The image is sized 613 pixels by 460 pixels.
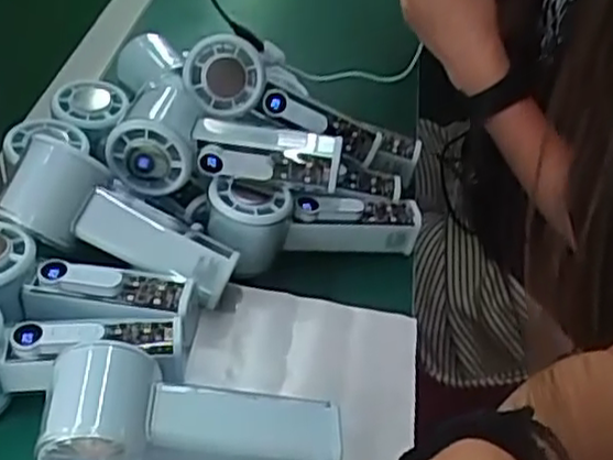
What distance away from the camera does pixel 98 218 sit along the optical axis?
46.9cm

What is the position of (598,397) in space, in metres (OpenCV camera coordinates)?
(0.139, 0.080, 0.370)

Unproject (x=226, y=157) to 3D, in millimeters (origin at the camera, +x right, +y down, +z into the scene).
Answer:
(-54, -48, 507)

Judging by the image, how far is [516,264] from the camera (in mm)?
785

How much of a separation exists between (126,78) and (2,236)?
287mm

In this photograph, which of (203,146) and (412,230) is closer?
(203,146)

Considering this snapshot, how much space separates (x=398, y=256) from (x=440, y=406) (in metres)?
0.340

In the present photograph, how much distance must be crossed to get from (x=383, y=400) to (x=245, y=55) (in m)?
0.266

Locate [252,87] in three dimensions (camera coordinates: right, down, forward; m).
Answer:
(-0.039, -0.104, 0.555)

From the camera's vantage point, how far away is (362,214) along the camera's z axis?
55.7 cm

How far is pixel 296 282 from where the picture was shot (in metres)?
0.570

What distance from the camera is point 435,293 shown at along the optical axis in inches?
33.82

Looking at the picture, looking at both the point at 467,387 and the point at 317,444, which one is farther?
the point at 467,387

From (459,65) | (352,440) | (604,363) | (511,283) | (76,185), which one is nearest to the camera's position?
(604,363)

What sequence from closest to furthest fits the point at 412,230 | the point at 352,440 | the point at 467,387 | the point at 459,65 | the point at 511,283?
the point at 352,440, the point at 412,230, the point at 459,65, the point at 511,283, the point at 467,387

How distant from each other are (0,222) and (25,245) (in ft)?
0.081

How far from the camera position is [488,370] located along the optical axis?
32.84 inches

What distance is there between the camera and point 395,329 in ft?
1.674

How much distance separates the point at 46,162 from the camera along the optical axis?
1.582 ft

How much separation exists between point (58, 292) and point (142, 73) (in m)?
0.293

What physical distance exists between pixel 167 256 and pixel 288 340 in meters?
0.093

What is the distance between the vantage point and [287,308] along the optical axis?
0.510 meters

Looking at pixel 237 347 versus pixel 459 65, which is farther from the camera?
pixel 459 65
